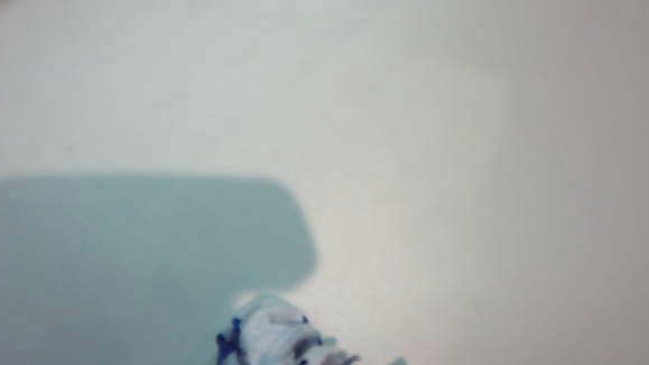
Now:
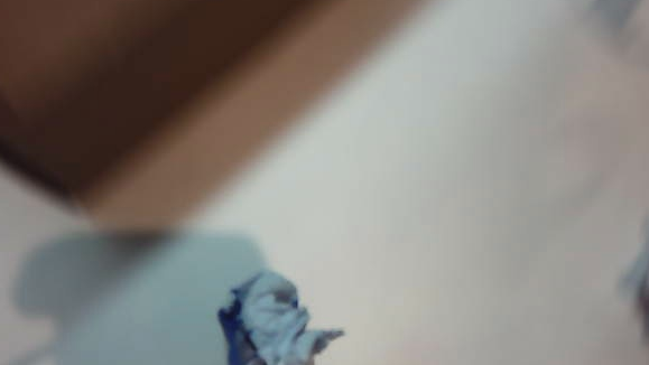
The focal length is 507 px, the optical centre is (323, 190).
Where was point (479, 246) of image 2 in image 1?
[512, 26]
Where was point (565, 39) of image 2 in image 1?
out of view
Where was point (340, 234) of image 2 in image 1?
[312, 3]
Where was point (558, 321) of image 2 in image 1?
[620, 131]
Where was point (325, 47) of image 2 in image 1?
out of view
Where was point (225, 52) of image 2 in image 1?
out of view
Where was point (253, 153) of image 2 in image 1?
out of view
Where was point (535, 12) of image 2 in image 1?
out of view
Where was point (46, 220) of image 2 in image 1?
out of view
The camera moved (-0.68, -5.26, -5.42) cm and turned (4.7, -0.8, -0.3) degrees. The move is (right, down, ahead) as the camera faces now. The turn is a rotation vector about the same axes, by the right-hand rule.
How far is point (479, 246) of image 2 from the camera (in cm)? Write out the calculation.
Match in image 1: (512, 26)
Lens distortion: small
Corrected for the turn = (512, 26) rotated by (-4.7, 0.8, 0.3) degrees = (516, 71)
Shift in y = 71 − 246 = -175 px
Pixels from centre = 71 − 190 = -119 px
Depth = (focal length × move down − pixels from centre × move ahead) / shift = (507 × (-5.26) − (-119) × (-5.42)) / (-175) = (-2666.82 − 644.98) / (-175) = -3311.8 / (-175) = 18.9 cm
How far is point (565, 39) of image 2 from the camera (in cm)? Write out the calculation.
Match in image 1: out of view, so can't triangulate
Depth by eye ≈ 20.8 cm
